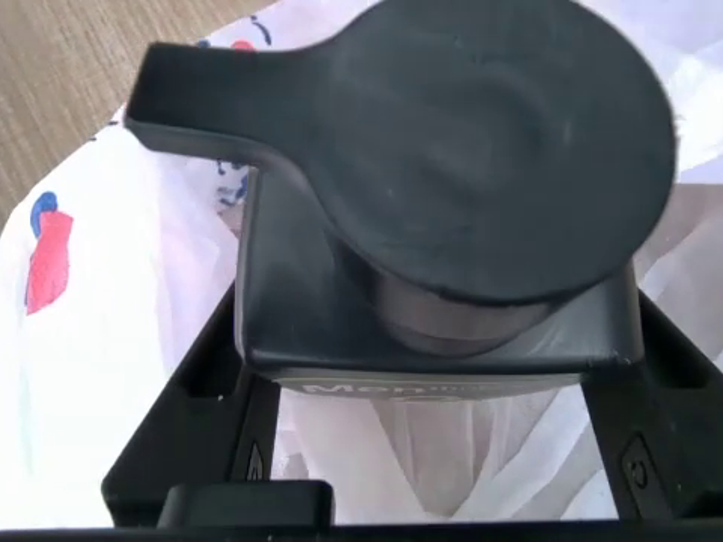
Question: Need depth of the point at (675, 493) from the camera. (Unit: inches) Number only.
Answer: 2.7

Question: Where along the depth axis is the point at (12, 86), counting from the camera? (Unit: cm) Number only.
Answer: 23.8

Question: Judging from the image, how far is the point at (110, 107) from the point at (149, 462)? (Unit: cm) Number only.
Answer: 21.2

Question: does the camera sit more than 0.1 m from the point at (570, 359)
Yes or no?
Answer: No

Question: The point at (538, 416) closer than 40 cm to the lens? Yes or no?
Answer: Yes

